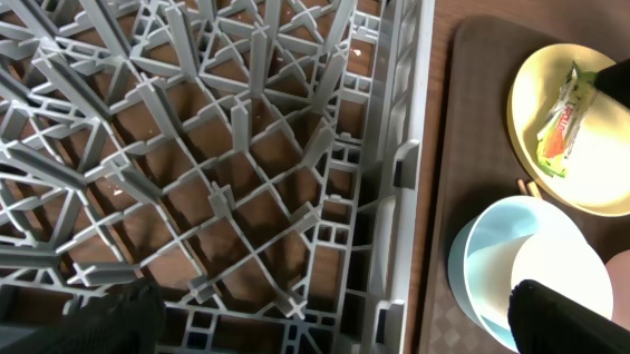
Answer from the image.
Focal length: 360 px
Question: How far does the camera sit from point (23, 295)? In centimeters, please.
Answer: 24.9 cm.

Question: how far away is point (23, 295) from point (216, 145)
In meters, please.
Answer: 0.162 m.

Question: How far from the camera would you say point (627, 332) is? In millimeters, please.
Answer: 63 mm.

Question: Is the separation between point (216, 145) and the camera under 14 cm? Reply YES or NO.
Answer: NO.

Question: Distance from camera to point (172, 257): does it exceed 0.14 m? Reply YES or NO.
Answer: YES.

